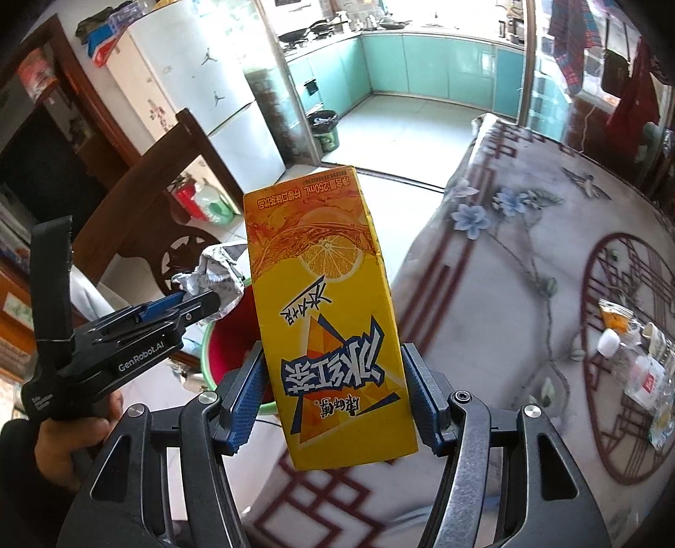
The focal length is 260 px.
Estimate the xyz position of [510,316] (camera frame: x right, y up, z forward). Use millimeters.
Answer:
(202, -46, 242)

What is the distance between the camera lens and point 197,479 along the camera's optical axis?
41 millimetres

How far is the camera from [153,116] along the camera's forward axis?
39.70 inches

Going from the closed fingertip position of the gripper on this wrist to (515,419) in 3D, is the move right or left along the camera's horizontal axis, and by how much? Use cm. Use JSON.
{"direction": "right", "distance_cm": 6.1}

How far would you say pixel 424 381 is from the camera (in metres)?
0.08

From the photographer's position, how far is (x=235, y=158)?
134.1 cm

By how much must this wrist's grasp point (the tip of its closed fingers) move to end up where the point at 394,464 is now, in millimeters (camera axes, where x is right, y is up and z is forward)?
(59, -147, 69)

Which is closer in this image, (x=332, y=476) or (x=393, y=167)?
(x=332, y=476)

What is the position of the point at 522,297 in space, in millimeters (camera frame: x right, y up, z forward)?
(226, -25, 247)

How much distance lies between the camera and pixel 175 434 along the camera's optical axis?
59mm

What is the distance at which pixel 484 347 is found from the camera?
23.4cm

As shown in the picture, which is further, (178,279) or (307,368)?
(178,279)

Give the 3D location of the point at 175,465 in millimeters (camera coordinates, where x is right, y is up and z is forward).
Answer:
(-781, -940, 847)

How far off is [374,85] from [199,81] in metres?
1.97

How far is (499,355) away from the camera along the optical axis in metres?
0.23

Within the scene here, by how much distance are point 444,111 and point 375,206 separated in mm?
1400

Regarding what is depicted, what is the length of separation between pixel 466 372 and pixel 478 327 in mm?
53

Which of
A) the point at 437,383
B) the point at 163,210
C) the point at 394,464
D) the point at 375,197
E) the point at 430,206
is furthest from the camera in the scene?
the point at 375,197

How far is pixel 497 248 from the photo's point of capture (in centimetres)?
28.8

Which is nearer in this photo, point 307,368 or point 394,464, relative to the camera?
point 307,368

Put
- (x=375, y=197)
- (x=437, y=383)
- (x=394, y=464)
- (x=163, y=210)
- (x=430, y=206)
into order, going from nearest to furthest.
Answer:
(x=437, y=383), (x=394, y=464), (x=163, y=210), (x=430, y=206), (x=375, y=197)

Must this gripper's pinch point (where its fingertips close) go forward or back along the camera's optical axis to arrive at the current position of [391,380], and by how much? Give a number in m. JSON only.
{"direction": "back", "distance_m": 0.038}

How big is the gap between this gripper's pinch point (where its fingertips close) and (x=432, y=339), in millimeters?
167

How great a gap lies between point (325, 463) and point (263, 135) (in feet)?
5.64

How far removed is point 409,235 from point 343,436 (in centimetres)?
122.7

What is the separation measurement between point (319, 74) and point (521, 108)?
5.126ft

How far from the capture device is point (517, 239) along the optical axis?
0.29m
